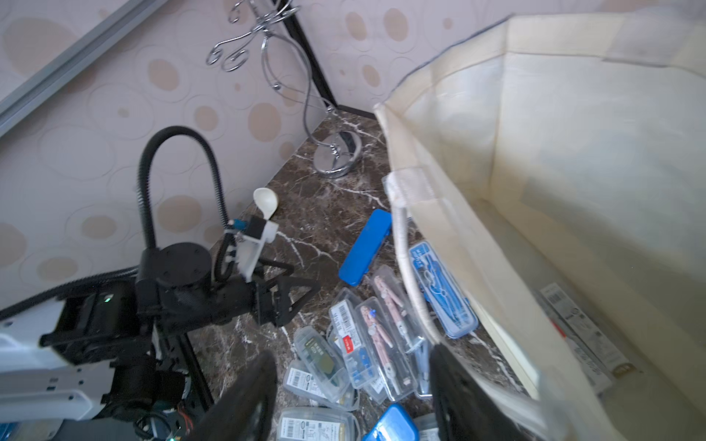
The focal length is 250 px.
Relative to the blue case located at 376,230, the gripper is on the left.
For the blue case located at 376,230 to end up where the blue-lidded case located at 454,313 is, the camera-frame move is 4.3 inches right, 4.5 inches down and 4.9 inches back.
